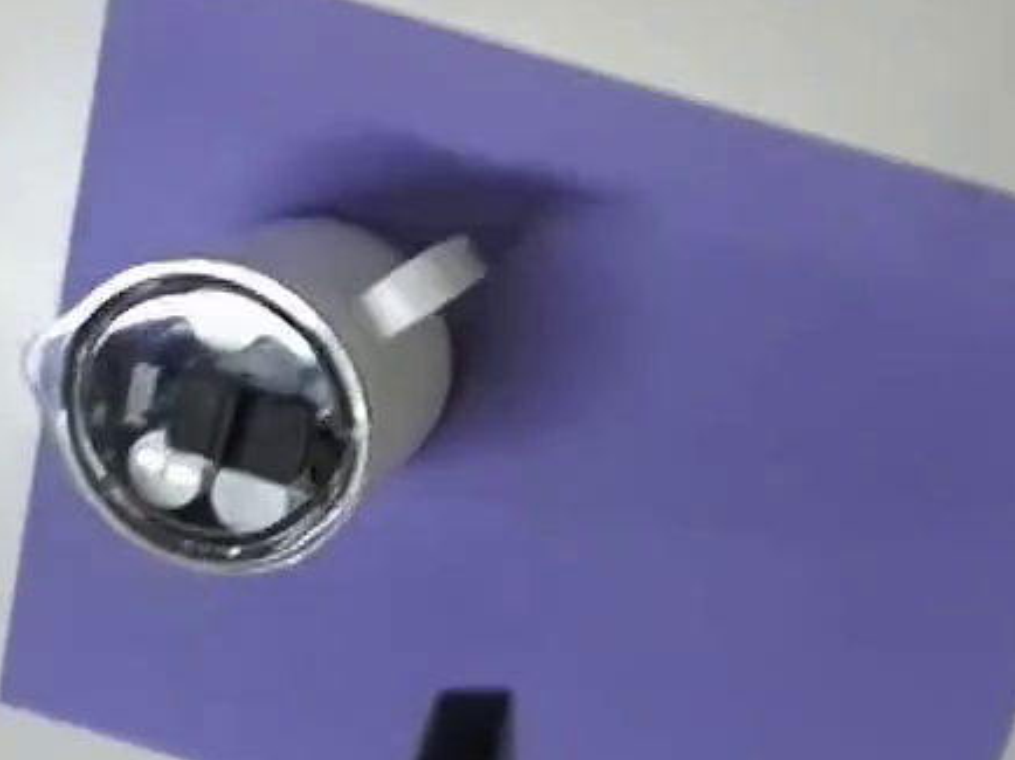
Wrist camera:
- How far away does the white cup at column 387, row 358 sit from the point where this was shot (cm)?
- 46.4 cm
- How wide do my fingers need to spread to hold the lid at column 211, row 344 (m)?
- 0.086 m
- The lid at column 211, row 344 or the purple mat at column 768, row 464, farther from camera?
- the purple mat
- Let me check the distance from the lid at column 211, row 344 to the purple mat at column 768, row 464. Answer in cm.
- 17.7 cm
